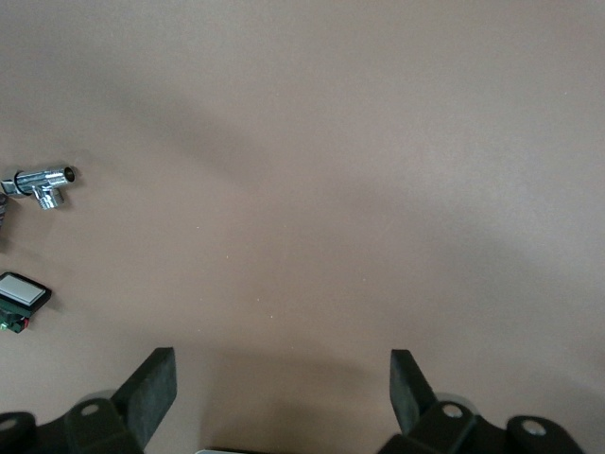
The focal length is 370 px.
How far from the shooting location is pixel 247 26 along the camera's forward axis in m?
0.308

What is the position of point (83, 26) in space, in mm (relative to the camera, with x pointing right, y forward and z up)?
(-188, 308, 173)

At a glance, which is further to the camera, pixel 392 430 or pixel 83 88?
pixel 392 430

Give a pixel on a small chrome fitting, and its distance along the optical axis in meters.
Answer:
(43, 183), 0.335 meters

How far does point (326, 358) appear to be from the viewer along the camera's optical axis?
42.9cm

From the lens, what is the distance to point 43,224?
37.0 centimetres

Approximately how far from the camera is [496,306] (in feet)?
1.327

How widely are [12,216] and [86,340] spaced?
157mm

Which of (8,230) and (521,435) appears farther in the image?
(8,230)

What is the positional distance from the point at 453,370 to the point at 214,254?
31.1 cm

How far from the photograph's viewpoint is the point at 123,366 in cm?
43.3

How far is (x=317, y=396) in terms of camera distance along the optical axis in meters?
0.450

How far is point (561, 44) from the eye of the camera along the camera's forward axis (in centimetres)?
31.2

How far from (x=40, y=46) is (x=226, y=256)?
0.808 ft

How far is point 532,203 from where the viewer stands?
362 mm

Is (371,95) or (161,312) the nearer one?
(371,95)

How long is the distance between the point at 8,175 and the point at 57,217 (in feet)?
0.185

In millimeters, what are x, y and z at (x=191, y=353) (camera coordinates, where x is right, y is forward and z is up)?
(-133, 426, -143)
